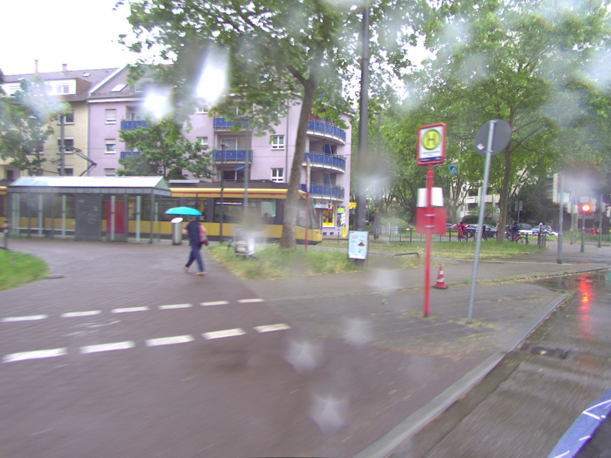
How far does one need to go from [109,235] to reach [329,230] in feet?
72.8

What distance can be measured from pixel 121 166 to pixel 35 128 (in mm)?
8011

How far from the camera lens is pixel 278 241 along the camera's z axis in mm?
15488

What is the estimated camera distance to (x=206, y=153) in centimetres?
3060

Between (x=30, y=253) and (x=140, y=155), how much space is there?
19.5m

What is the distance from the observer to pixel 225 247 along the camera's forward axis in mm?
13630

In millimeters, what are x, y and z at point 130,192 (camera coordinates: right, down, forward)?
(-8250, -1675, 17573)

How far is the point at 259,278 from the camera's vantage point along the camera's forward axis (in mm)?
9760

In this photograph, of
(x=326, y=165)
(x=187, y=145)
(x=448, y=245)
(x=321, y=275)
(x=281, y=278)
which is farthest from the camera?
(x=326, y=165)

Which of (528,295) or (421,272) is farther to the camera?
(421,272)

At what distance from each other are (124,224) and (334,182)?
2319cm

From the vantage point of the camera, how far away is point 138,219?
17511 mm

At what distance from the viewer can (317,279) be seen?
9729mm

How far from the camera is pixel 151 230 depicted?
20.3 meters

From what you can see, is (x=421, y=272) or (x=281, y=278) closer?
(x=281, y=278)

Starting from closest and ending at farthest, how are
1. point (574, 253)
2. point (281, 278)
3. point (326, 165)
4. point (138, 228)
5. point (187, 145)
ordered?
point (281, 278)
point (138, 228)
point (574, 253)
point (187, 145)
point (326, 165)

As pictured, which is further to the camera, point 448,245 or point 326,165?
point 326,165

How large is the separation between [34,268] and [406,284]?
9061 mm

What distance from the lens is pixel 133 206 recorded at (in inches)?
686

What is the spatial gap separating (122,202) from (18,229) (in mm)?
6043

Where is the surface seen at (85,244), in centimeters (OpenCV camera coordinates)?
(-958, 65, 1618)

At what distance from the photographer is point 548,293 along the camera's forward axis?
8.54m

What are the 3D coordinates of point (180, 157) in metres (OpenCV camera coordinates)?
(-11.40, -6.34, 34.13)
